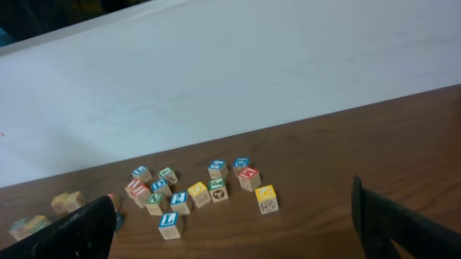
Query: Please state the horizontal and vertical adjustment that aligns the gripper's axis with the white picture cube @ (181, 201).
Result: Move 8.5cm to the left and 22.4cm down.
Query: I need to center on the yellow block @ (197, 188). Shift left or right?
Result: The answer is left.
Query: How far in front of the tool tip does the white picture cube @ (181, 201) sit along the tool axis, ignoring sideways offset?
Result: Looks like 25.5cm.
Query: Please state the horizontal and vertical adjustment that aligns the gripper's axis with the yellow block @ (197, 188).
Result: Go 6.0cm to the left and 21.7cm down.
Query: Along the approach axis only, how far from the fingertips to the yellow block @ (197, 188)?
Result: Roughly 28.6cm ahead of the tips.
